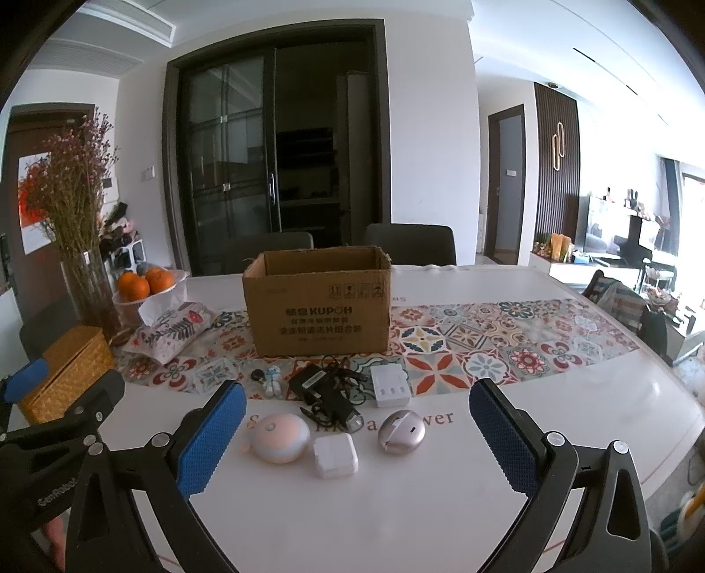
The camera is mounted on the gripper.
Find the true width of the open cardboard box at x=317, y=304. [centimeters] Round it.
About 23 centimeters
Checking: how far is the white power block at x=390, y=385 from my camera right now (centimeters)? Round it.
About 37 centimeters
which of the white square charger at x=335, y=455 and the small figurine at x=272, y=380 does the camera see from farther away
The small figurine
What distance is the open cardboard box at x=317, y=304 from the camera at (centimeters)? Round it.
About 41 centimeters
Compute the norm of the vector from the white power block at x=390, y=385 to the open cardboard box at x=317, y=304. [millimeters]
About 163 millimeters
